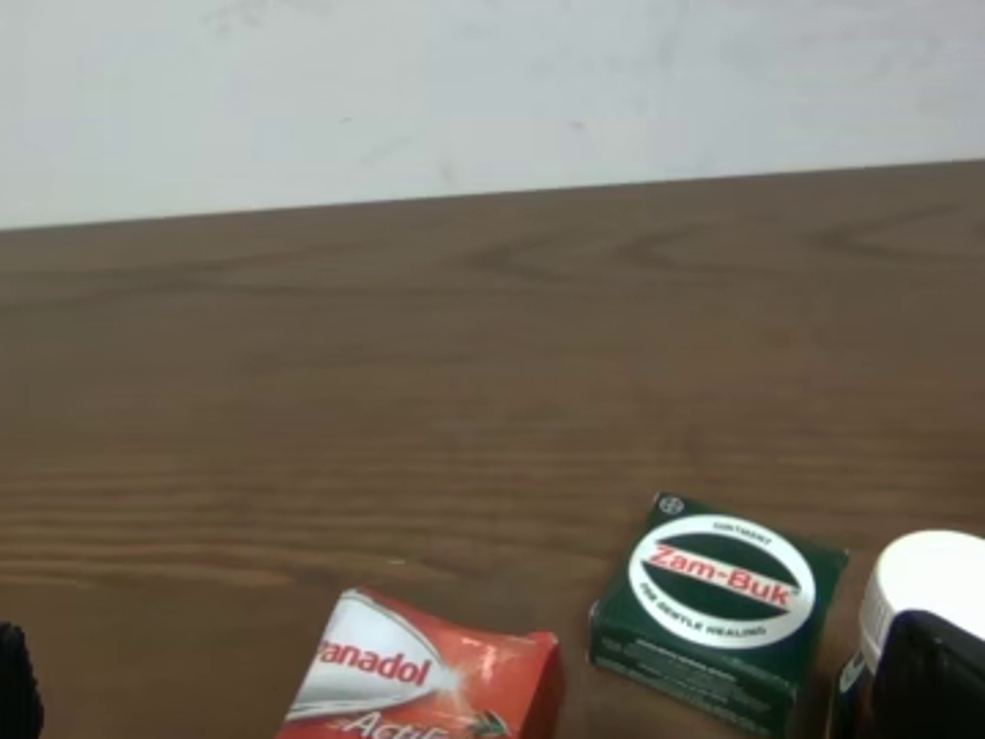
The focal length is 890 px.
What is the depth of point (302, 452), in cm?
39.6
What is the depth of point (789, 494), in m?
0.340
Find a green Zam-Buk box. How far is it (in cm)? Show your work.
Pixel: (710, 611)
Edge pixels: (617, 579), (815, 650)
Apparent span = sqrt((815 - 617)^2 + (650 - 579)^2) = 210 px
Real span ≈ 6.0 cm
Distance = focal length * real span / apparent span = 890 * 6.0 / 210 = 25.4 cm
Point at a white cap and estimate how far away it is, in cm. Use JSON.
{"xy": [948, 576], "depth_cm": 16.1}
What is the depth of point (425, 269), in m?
0.535
